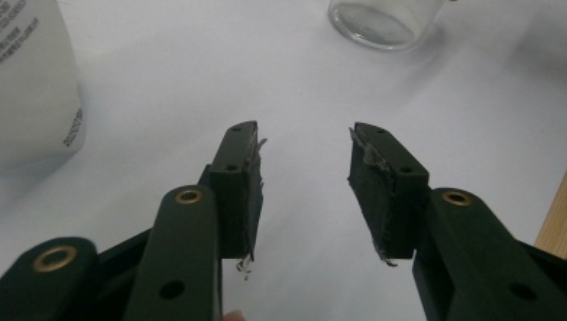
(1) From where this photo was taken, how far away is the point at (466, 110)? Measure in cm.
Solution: approximately 22.0 cm
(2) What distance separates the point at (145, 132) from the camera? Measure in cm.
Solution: approximately 16.3 cm
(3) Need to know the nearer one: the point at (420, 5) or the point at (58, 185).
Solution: the point at (58, 185)
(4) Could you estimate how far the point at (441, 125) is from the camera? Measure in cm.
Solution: approximately 20.6 cm
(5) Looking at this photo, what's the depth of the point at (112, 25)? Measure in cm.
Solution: approximately 20.2 cm
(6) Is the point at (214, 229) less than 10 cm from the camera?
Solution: yes
